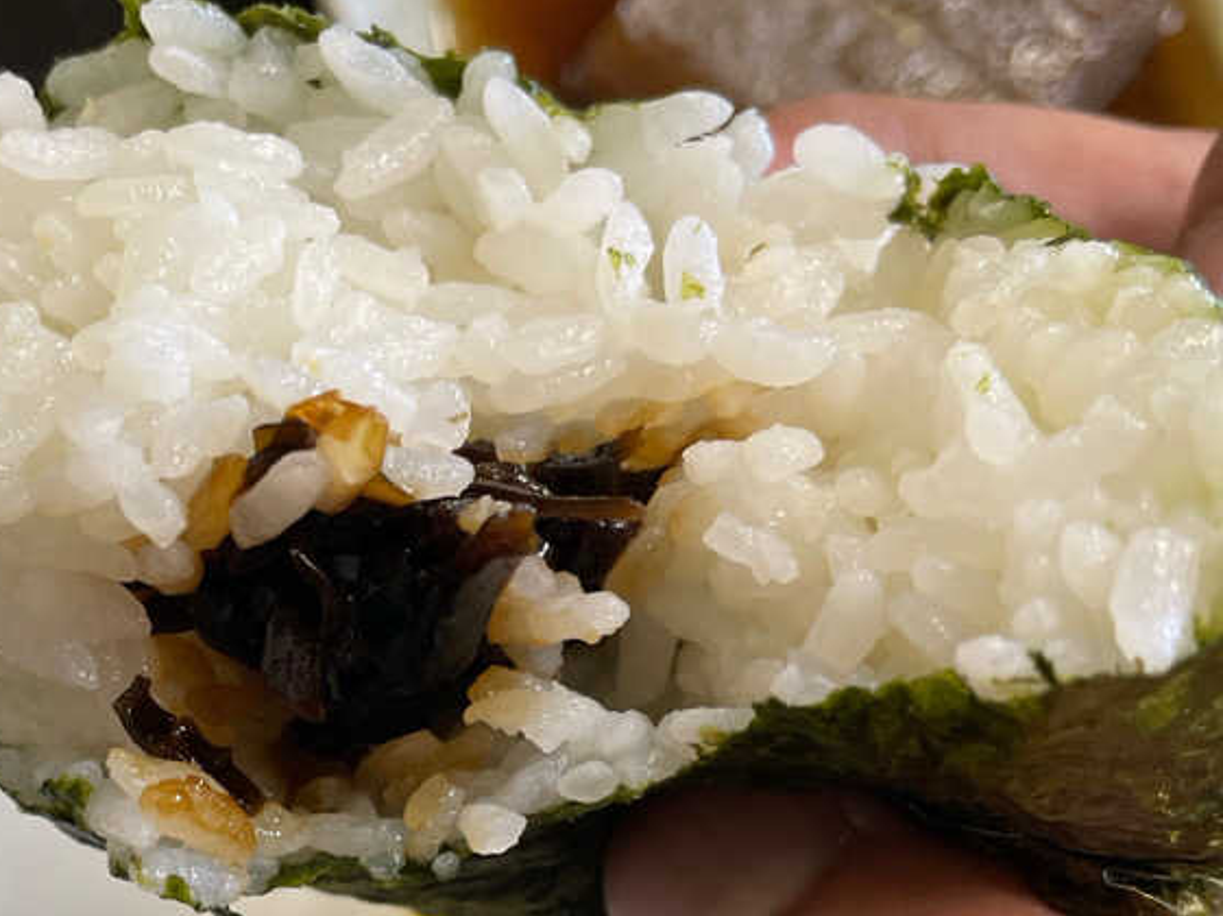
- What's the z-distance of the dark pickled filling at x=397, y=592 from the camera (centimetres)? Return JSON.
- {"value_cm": 15.5}
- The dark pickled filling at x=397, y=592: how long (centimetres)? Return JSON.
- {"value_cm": 3.3}
